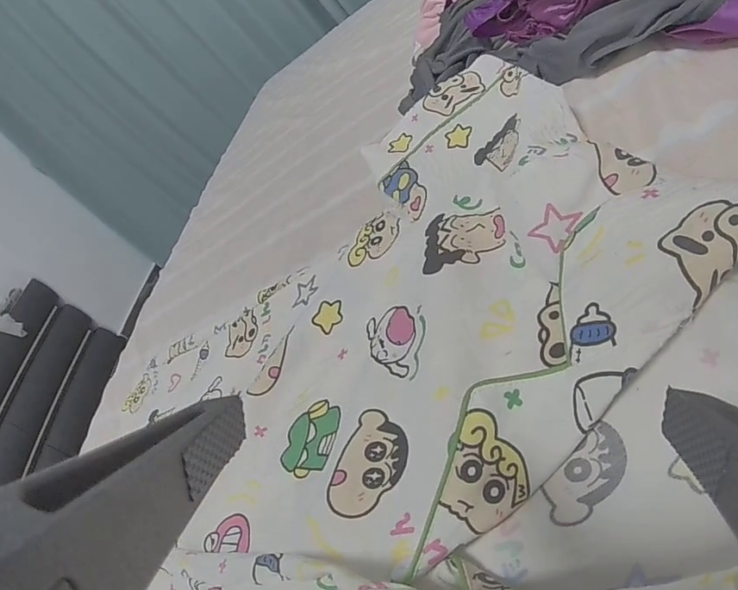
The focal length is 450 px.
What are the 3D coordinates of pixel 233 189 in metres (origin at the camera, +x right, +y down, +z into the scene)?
(-0.233, -0.169, 0.737)

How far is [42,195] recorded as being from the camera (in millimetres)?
1903

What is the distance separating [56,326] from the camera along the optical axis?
5.873 feet

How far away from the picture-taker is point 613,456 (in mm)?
152

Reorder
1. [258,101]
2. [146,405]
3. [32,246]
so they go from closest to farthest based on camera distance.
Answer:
[146,405] → [258,101] → [32,246]

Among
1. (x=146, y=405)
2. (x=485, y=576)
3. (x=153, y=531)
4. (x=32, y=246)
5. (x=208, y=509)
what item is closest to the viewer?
(x=153, y=531)

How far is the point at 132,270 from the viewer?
2.28 m

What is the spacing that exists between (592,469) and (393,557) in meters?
0.09

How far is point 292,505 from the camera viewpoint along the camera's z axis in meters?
0.25

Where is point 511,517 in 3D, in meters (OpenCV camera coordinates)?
(0.053, 0.090, 0.168)

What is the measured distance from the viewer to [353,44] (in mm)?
840

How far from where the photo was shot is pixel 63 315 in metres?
1.83

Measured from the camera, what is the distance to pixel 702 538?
11.5 cm

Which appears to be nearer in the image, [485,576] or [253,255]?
[485,576]

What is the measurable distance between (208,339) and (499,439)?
1.123 ft

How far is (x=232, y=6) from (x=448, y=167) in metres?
1.53

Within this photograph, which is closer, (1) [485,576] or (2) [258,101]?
(1) [485,576]

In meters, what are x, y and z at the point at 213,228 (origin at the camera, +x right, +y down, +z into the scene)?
(-0.241, -0.094, 0.678)

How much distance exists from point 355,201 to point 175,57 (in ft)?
5.20

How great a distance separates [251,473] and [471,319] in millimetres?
175

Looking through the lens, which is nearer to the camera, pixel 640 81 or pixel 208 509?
pixel 640 81

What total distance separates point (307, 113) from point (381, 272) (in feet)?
1.72

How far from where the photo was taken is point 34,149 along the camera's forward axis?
181.6 centimetres
